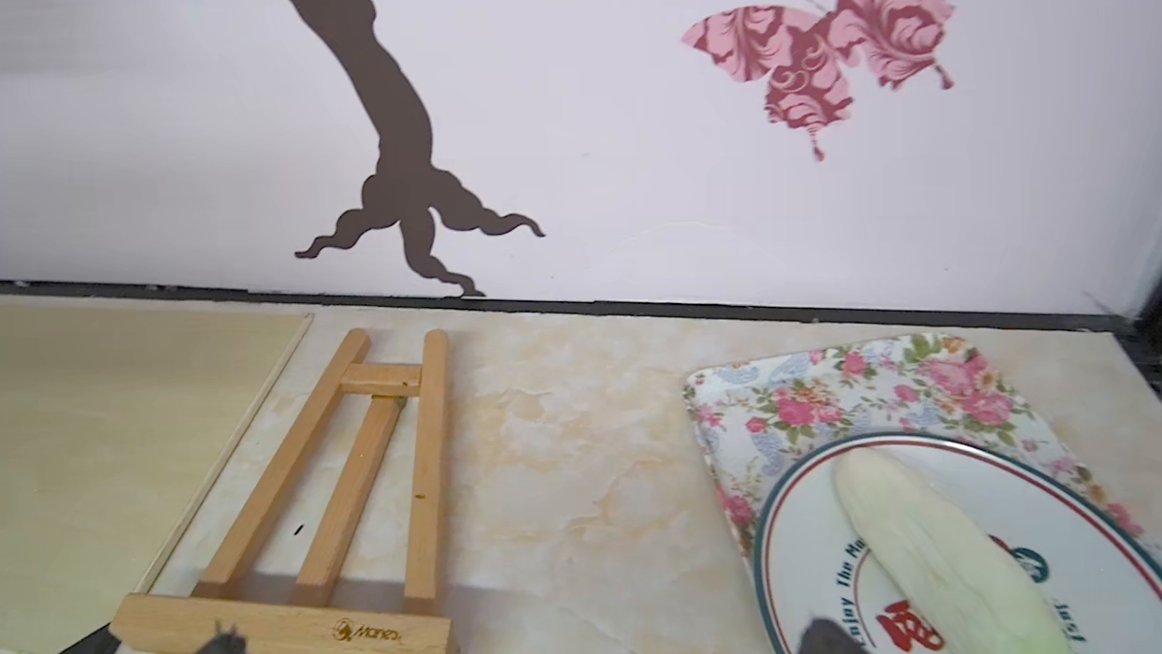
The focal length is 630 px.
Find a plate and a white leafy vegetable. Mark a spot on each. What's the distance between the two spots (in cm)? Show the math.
Plate: pixel (818, 575), depth ≈ 35.6 cm
White leafy vegetable: pixel (968, 588), depth ≈ 30.4 cm
Gap across the image ≈ 5.1 cm
Depth gap = 35.6 - 30.4 = 5.2 cm
Total distance = √(gap across the image² + depth gap²) = √(5.1² + 5.2²) = 7.3 cm
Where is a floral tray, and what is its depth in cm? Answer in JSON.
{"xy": [767, 408], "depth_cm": 45.7}
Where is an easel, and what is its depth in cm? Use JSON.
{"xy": [300, 638], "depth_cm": 32.9}
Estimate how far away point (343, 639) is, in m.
0.326
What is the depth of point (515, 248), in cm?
59.4
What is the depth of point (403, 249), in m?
0.615
